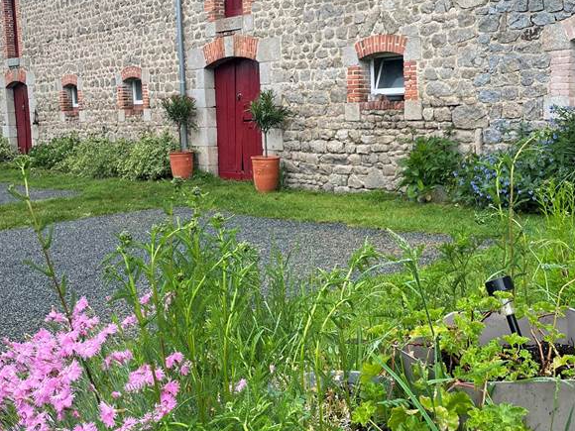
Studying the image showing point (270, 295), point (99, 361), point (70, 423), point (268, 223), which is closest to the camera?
point (70, 423)

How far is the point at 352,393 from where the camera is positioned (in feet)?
6.37

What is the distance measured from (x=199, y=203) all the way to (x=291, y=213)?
18.5 feet

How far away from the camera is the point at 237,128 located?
11481 millimetres

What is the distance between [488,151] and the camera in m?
8.00

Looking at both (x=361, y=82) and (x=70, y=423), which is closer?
(x=70, y=423)

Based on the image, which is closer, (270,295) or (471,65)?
(270,295)

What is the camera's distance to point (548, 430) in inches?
60.4

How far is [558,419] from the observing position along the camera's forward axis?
153 cm

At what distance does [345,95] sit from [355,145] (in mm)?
678

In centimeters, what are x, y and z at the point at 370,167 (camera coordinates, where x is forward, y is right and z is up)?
(931, 108, 62)

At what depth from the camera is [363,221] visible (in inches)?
289

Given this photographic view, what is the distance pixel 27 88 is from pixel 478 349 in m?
17.1

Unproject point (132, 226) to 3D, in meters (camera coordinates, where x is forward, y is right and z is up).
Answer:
(7.72, -1.67, -0.12)

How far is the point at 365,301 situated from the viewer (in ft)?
8.88

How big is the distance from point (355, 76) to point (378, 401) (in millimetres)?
7948

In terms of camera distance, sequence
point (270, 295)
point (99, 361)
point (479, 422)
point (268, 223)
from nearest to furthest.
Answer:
1. point (479, 422)
2. point (99, 361)
3. point (270, 295)
4. point (268, 223)

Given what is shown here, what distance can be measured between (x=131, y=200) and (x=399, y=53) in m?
4.11

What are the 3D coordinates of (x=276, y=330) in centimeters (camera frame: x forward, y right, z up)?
(209, -3, -34)

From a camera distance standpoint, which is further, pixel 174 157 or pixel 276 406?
pixel 174 157

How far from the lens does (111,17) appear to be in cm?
1354

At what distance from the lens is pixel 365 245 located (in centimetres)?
204

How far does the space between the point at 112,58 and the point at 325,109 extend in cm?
576
